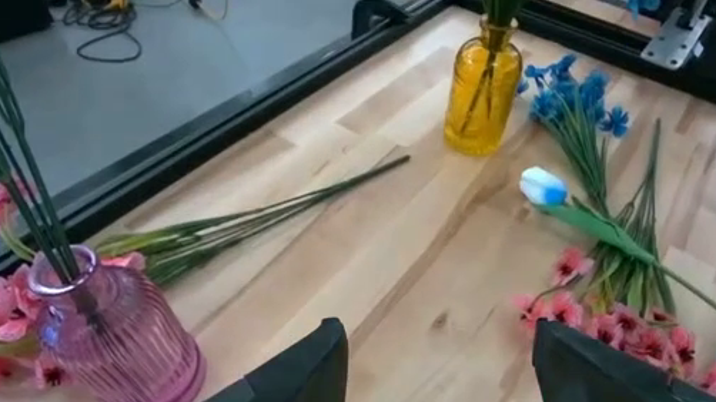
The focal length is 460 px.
Question: Suppose the gripper extends 83 centimetres forward. Do the fingertips end up beyond the point level with the yellow vase?
A: Yes B: No
Answer: A

Question: As pictured, is the yellow vase to the right or the left of the gripper fingers?
A: left B: right
Answer: B

